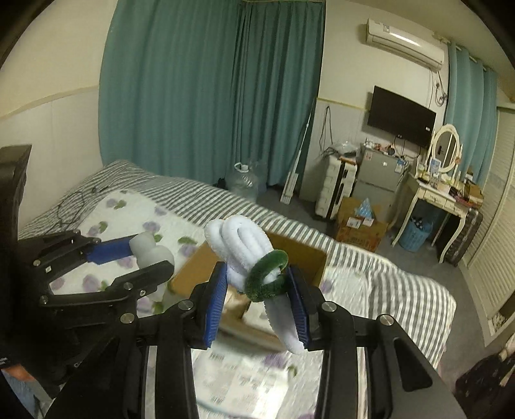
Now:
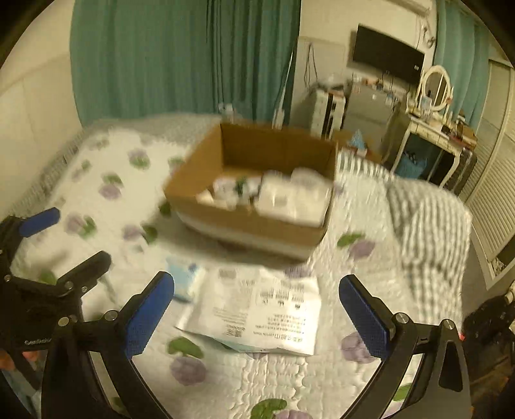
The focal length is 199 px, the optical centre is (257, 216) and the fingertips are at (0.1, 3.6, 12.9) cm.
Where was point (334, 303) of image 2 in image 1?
[298, 389]
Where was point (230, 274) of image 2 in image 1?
[219, 357]
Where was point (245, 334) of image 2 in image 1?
[223, 403]
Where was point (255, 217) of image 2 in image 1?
[243, 325]
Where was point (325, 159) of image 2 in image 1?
[316, 267]
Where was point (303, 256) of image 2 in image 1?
[281, 349]
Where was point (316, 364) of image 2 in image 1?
out of view
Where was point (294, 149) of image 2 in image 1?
[289, 253]
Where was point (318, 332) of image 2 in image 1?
[280, 409]
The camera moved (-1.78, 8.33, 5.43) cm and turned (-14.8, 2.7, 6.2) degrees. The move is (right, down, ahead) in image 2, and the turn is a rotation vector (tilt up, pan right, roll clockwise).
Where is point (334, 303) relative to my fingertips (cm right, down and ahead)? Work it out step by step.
Match in image 1: (298, 389)
Lens distortion: too large to triangulate
Depth ≈ 22.1 cm
Right of the camera ≈ 9.8 cm
Down from the camera ≈ 11.1 cm
From the fingertips = (right, down, depth) - fingertips = (9.8, 11.1, 22.1) - (0.1, 3.6, 12.9) = (9.7, 7.5, 9.2) cm
Between the fingers? no
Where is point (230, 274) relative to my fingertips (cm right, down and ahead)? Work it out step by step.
Match in image 1: (219, 357)
Lens distortion: too large to triangulate
Depth ≈ 24.4 cm
Right of the camera ≈ -3.4 cm
Down from the camera ≈ 7.4 cm
From the fingertips = (right, down, depth) - fingertips = (-3.4, 7.4, 24.4) - (0.1, 3.6, 12.9) = (-3.5, 3.8, 11.5) cm
Between the fingers? no
